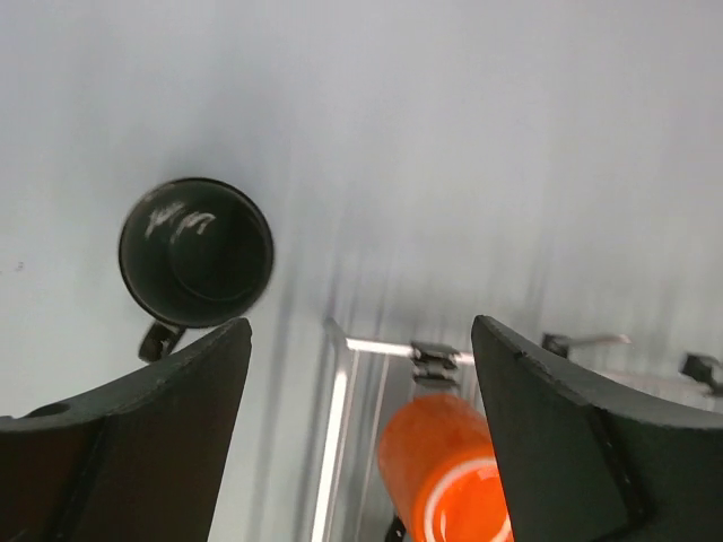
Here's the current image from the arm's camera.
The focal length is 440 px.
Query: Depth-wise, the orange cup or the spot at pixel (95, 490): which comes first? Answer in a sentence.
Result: Depth-wise, of the orange cup and the spot at pixel (95, 490), the nearer is the spot at pixel (95, 490).
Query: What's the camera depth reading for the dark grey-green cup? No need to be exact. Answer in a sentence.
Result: The range from the camera to the dark grey-green cup is 0.34 m.
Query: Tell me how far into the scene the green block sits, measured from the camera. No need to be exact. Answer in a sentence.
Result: I can't answer that: there isn't a green block in the photo.
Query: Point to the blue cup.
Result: This photo doesn't show any blue cup.
